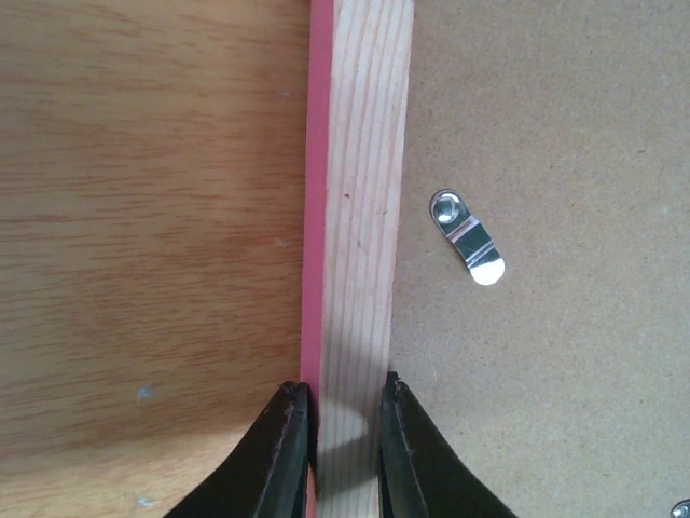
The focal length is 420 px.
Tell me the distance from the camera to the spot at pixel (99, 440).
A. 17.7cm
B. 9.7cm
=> B
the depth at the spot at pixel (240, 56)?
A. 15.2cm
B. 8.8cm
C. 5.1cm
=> B
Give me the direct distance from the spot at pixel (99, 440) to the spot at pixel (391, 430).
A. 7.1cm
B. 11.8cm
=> A
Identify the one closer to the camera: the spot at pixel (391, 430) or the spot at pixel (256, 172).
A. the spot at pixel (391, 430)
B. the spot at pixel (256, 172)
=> A
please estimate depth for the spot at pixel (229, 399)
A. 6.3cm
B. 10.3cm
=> B
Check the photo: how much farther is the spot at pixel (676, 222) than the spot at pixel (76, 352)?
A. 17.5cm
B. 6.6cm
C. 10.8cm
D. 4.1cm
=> D
